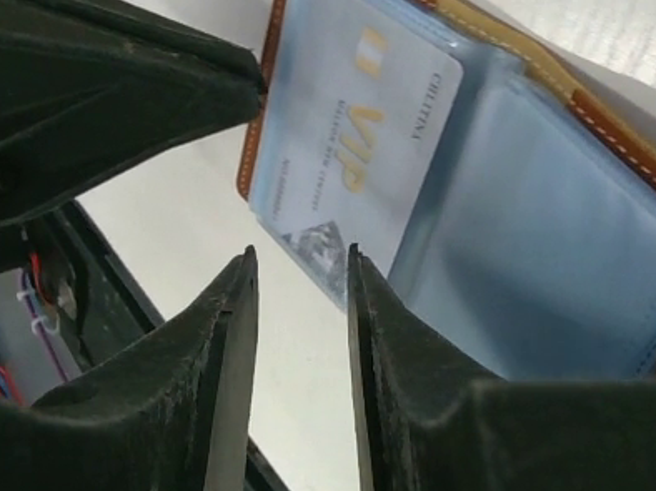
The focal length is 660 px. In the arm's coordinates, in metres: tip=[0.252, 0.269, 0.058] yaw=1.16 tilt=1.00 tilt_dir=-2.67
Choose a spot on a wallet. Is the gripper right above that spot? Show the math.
Wallet: at (422, 133)
Spot straight below the gripper: (402, 234)
Gap right in the picture ≈ 0.006 m
Gap up in the picture ≈ 0.028 m
Picture right, in the arm's axes = (cos(yaw), sin(yaw)) = (cos(1.16), sin(1.16)) = (0.399, 0.917)
Picture up, in the arm's axes = (-sin(yaw), cos(yaw)) = (-0.917, 0.399)
Move = gap right × picture right + gap up × picture up = 0.006 × (0.399, 0.917) + 0.028 × (-0.917, 0.399) = (-0.023, 0.017) m
Target = tip + move = (0.252, 0.269) + (-0.023, 0.017) = (0.229, 0.286) m
Length of the move = √((-0.023)² + 0.017²) = 0.029 m
Lined up (within 0.02 m)? 0.029 ≥ 0.02, so no
